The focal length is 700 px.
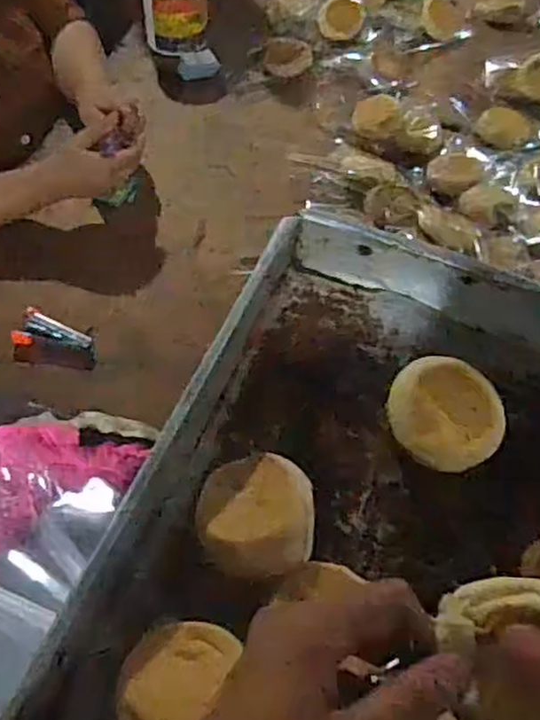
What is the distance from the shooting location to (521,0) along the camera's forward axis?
1235 millimetres

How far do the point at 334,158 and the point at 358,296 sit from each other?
1.630 feet

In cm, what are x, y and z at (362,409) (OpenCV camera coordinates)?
(6.6, 3.4, 51.5)

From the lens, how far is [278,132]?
1.011m

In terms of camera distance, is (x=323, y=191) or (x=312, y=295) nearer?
(x=312, y=295)

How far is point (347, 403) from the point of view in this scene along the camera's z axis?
0.518m

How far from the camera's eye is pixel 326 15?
1.190m

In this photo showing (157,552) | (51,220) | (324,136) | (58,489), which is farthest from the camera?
(324,136)

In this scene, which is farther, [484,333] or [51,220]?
[51,220]

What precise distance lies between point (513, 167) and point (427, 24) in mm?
370

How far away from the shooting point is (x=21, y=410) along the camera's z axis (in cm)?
75.6

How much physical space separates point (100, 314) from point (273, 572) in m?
0.490

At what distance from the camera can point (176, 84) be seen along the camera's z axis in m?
1.077

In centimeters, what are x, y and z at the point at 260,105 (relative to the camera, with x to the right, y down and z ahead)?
(-1.5, -39.1, 104.7)

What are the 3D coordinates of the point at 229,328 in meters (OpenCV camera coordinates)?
(-0.027, -0.021, 0.466)

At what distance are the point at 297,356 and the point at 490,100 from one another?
0.737m

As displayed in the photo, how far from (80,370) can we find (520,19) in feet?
3.219

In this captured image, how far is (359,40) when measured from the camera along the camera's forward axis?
1164mm

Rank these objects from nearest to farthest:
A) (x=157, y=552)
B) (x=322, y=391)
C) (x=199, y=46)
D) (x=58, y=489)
(x=157, y=552), (x=322, y=391), (x=58, y=489), (x=199, y=46)

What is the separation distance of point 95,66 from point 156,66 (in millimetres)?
106

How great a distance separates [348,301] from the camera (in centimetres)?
56.1

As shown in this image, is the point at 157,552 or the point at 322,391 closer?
the point at 157,552

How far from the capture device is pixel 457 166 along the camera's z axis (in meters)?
1.013
